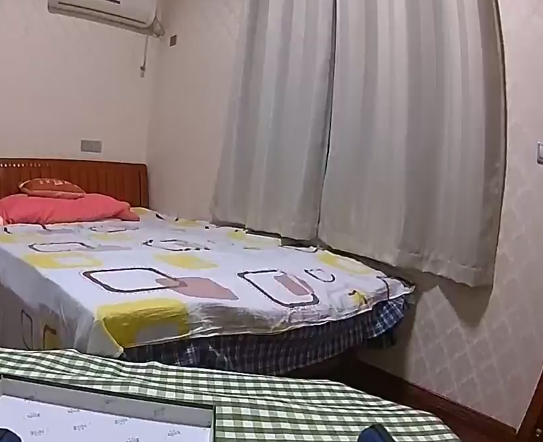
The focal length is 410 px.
Estimate how far from the lens point (157, 50) is. I need it in centimeters. No need to be exact. Don't use digits.
Answer: Three hundred ten centimetres
Tell me the distance from the viewpoint to point (152, 163). I need it in centimeters. No need to be exact. Don't use digits.
Answer: Three hundred twelve centimetres
How much farther from the viewer is point (231, 27) than point (443, 291)? I need it in centimeters. No need to be exact. Don't use digits.
Answer: Ninety-two centimetres
Could you estimate how far point (103, 145) is from the camera? I need it in centimeters. No need to be exact. Don't use digits.
Answer: Two hundred eighty-nine centimetres
Please report the distance between the lens and point (126, 75). I need it in centimeters. No need to be exact. Don't use digits.
Answer: Two hundred ninety-five centimetres
Depth to point (110, 258), please. I need it in centimeters. No need to be exact. Don't use digits.
Answer: One hundred twenty centimetres
